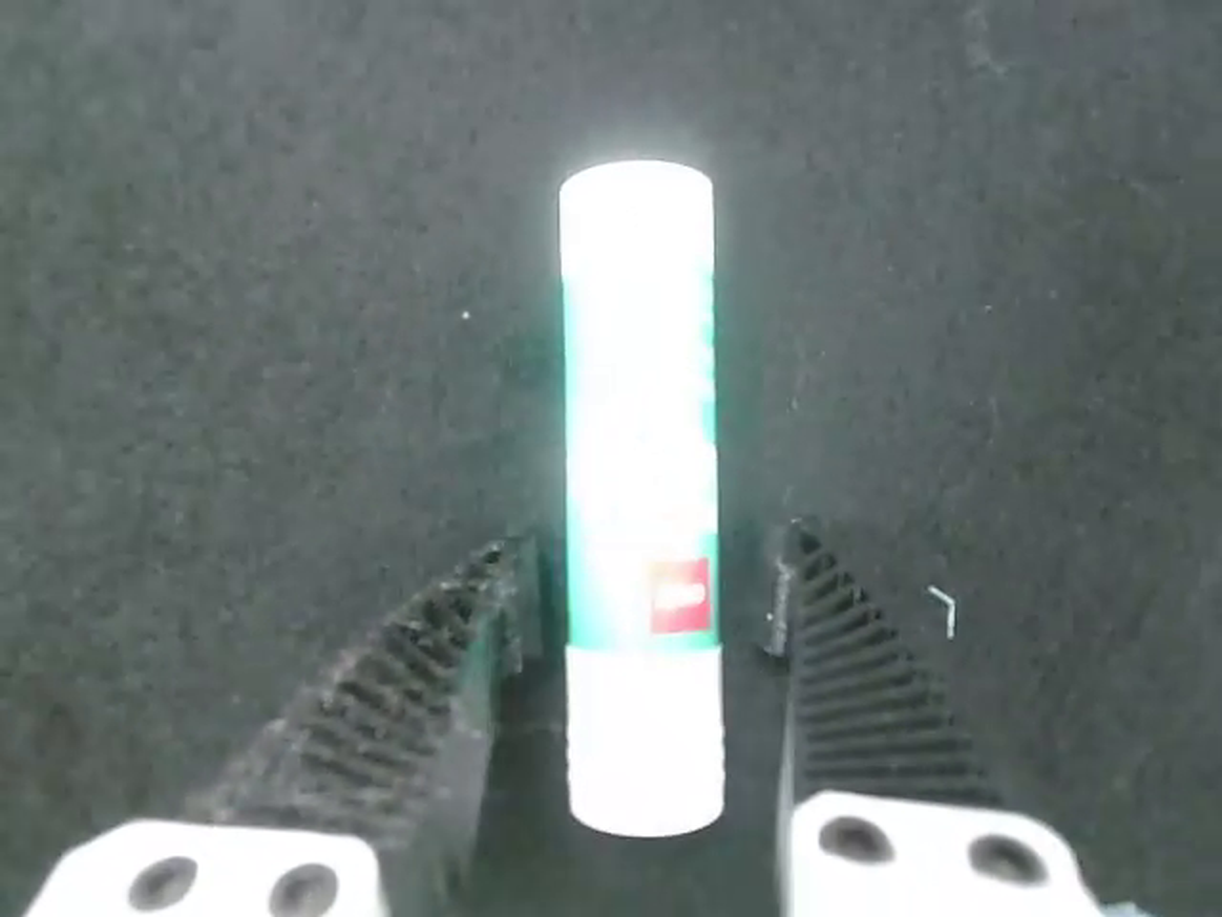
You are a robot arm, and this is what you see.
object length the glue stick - 9 cm
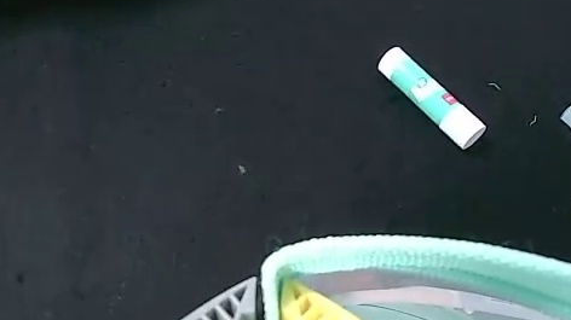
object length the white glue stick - 7 cm
